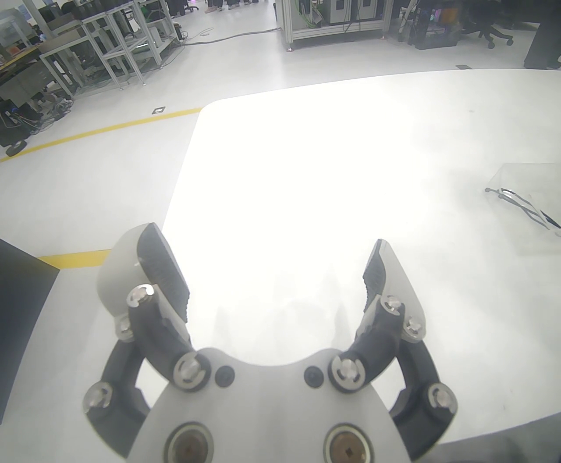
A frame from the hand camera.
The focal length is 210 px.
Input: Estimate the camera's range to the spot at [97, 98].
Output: 104.5 in
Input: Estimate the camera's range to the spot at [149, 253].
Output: 3.7 in
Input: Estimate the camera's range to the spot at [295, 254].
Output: 9.3 in
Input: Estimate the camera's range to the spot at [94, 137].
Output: 80.2 in
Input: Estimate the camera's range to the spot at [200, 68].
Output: 101.4 in
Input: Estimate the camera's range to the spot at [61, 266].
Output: 47.8 in
